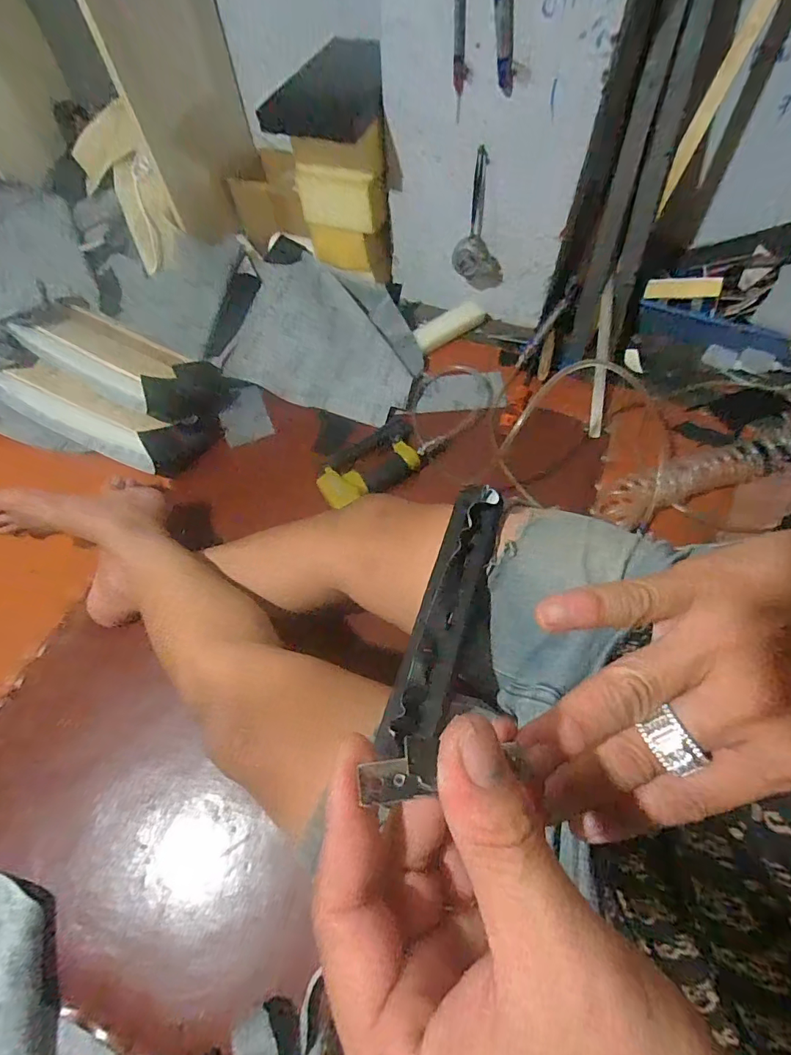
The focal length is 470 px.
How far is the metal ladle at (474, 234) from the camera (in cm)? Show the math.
Edge pixels: (479, 146), (477, 287)
Real size ≈ 24.5 cm
Size in pixels = √((479 − 477)² + (287 − 146)²) = 141 px
Distance from the camera = focal length × real size / size in pixels = 470 × 24.5 / 141 = 81.7 cm
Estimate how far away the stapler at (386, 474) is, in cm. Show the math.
Edge pixels: (319, 491), (412, 427)
Real size ≈ 19.2 cm
Size in pixels = √((412 − 319)² + (491 − 427)²) = 113 px
Distance from the camera = focal length × real size / size in pixels = 470 × 19.2 / 113 = 79.9 cm
